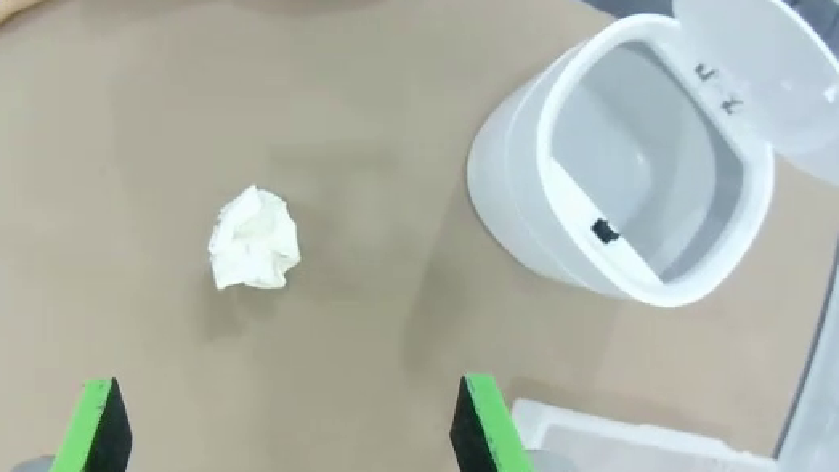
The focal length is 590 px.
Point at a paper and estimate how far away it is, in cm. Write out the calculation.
Pixel: (254, 243)
Edge pixels: (252, 186), (255, 286)
Apparent size = sqrt((255 - 252)**2 + (286 - 186)**2) = 100 px
Physical size ~ 6.1 cm
Depth = focal length * physical size / apparent size = 590 * 6.1 / 100 = 36.0 cm
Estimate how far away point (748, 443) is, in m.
0.396
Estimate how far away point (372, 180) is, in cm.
37.5
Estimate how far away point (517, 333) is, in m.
0.383
